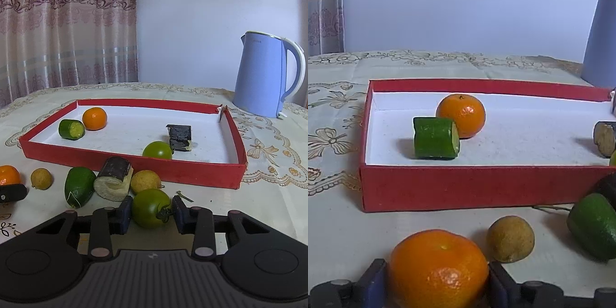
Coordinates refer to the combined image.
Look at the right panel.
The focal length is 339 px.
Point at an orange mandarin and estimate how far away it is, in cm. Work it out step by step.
Pixel: (439, 274)
Endpoints: (388, 262), (483, 290)
Apparent span = sqrt((483 - 388)^2 + (290 - 262)^2) = 99 px
Real span ≈ 4.0 cm
Distance = focal length * real span / apparent span = 339 * 4.0 / 99 = 13.7 cm
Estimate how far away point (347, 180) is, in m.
0.242
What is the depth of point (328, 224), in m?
0.200
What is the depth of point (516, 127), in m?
0.335
